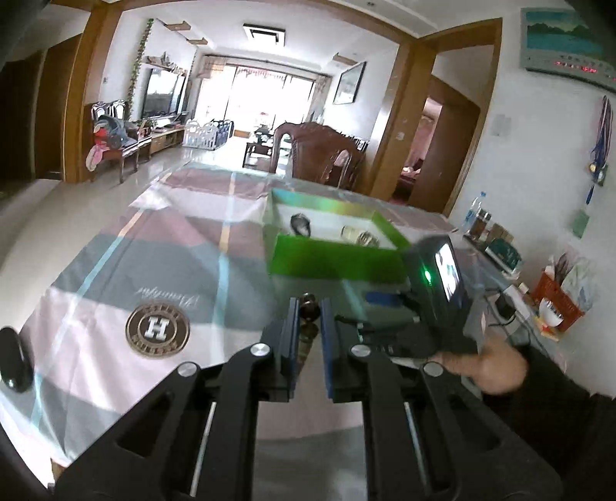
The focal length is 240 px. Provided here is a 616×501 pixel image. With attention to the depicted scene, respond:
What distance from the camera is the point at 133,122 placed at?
8.284 feet

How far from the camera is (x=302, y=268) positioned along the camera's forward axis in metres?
0.375

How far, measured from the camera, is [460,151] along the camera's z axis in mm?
2593

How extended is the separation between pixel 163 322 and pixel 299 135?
3.563 feet

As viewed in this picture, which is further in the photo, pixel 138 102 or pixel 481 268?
pixel 138 102

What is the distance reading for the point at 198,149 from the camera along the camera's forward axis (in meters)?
4.177

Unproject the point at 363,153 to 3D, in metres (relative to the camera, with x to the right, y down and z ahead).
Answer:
(0.672, -1.110, 2.694)

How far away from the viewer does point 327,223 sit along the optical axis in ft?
1.840

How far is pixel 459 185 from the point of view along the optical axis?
4.183 ft

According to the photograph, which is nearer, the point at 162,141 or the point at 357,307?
the point at 357,307

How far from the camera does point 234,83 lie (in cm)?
465.6

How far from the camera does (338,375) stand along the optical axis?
0.070 metres

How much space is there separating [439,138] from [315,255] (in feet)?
11.850

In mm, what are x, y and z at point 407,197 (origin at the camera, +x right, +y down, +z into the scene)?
(1742, -834, 3862)

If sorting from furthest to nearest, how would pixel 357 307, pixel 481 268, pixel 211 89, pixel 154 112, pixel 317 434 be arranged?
pixel 211 89, pixel 154 112, pixel 481 268, pixel 357 307, pixel 317 434

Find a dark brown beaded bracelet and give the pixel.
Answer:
[309,304]

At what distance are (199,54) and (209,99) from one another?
4.277 feet

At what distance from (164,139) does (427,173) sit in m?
4.479
